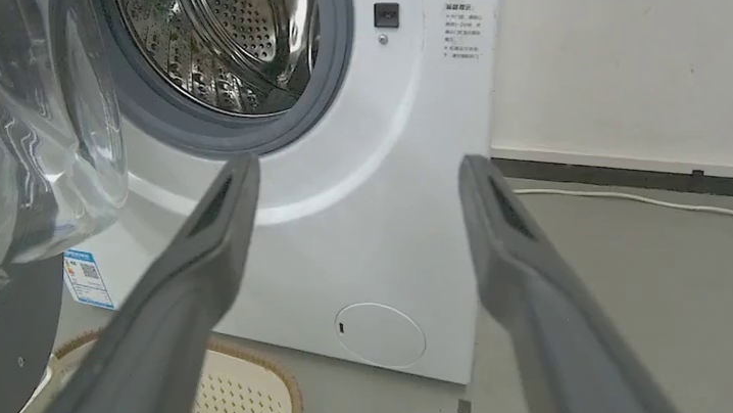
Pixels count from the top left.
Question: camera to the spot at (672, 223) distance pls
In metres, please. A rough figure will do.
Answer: 0.93 metres, roughly.

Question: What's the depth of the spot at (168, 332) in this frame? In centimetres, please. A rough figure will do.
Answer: It's 7 centimetres away.

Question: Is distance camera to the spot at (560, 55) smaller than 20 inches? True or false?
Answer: false

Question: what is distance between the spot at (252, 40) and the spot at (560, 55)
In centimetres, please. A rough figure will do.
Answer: 56 centimetres or so.

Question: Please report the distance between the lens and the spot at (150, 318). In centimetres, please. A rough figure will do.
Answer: It's about 7 centimetres away.

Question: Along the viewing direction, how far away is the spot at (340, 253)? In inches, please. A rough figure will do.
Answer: Around 23 inches.

